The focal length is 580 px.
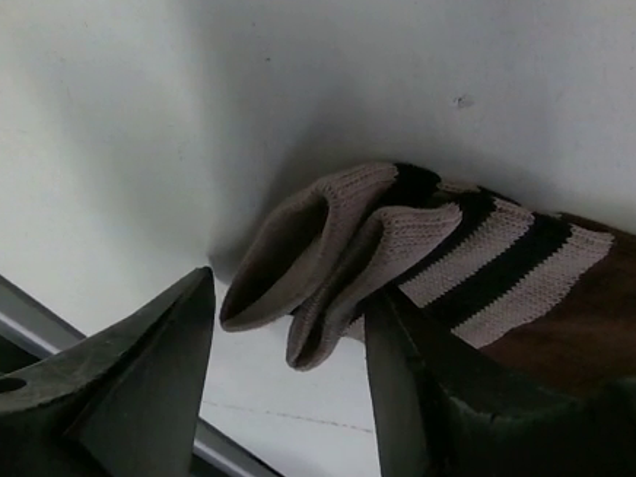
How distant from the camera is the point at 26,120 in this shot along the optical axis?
115 mm

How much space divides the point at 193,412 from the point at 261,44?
0.253 ft

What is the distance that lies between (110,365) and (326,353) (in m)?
0.072

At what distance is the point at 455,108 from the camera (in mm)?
107

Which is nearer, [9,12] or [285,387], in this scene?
[9,12]

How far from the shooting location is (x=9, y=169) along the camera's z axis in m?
0.128

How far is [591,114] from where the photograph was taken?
0.106 meters

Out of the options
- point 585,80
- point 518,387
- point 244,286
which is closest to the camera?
point 518,387

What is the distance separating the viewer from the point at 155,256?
15.3 cm

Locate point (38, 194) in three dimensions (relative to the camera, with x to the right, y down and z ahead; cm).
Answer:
(-6.7, -1.0, 13.5)

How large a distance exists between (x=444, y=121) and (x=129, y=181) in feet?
0.231

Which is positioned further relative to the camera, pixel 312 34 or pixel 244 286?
pixel 244 286

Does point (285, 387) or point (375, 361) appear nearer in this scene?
point (375, 361)

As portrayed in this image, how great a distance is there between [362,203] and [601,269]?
0.061 metres

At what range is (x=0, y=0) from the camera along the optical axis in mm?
93

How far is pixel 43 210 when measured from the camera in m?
0.140

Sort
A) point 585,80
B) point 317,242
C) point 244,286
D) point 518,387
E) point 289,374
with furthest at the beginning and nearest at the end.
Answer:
point 289,374 > point 244,286 > point 317,242 > point 585,80 > point 518,387

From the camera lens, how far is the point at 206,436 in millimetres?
271

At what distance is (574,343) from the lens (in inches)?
6.03

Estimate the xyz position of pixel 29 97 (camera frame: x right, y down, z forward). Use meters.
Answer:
(-0.057, -0.028, 0.110)

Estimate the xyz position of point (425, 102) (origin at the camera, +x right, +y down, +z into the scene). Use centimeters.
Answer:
(2.0, -2.5, 10.6)

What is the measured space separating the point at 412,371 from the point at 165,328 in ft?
0.145

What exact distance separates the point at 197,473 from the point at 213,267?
17.5 cm
